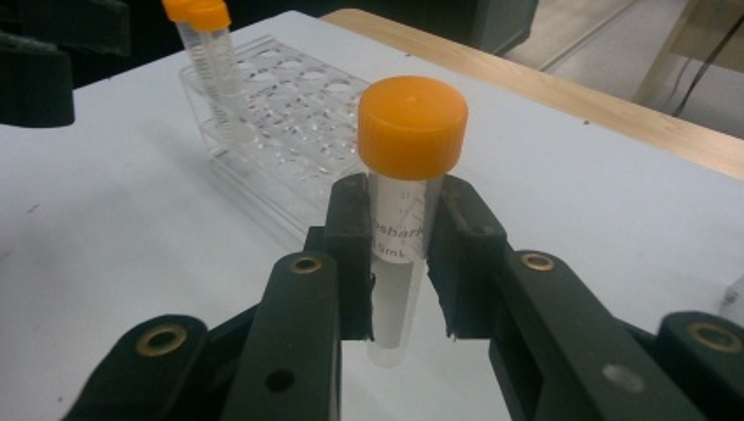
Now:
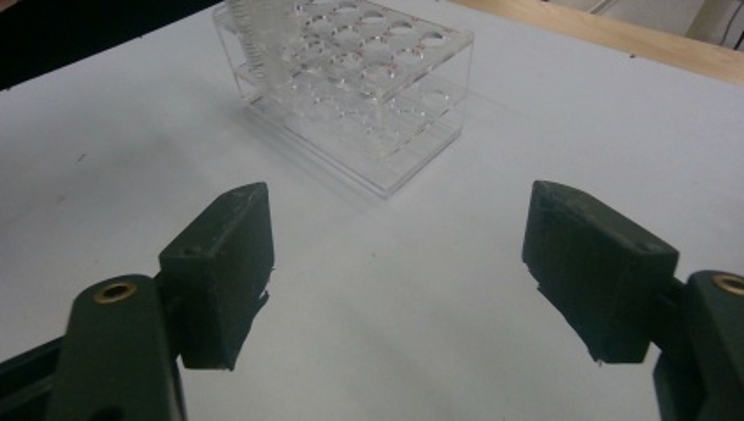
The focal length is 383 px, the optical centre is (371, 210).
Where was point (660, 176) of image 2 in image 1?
[610, 246]
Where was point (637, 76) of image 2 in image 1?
[591, 143]
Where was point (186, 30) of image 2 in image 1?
[157, 74]
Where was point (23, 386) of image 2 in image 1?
on the gripper
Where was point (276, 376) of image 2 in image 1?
out of view
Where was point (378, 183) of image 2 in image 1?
hidden
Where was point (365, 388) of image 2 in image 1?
out of view
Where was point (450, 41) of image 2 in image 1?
hidden
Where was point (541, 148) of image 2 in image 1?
[500, 213]
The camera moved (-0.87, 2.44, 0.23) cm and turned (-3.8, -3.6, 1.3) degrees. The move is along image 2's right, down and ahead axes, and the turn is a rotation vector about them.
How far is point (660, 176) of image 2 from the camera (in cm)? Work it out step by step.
Match in image 1: (610, 246)
Lens distortion: small
With the camera's turn undone = (610, 246) rotated by (3.8, 3.6, -1.3) degrees = (644, 216)
Parallax in y = 216 - 176 = 40 px
Pixels from centre = 216 - 210 = 6 px
Depth = (focal length · move down - pixels from centre · move ahead) / parallax = (383 · 2.44 - 6 · 0.23) / 40 = (934.52 - 1.38) / 40 = 933.14 / 40 = 23.3 cm
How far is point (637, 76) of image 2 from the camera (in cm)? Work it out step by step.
Match in image 1: (591, 143)
Lens distortion: small
With the camera's turn undone = (591, 143) rotated by (3.8, 3.6, -1.3) degrees = (626, 108)
Parallax in y = 108 - 76 = 32 px
Pixels from centre = 108 - 210 = -102 px
Depth = (focal length · move down - pixels from centre · move ahead) / parallax = (383 · 2.44 - (-102) · 0.23) / 32 = (934.52 - (-23.46)) / 32 = 957.98 / 32 = 29.9 cm
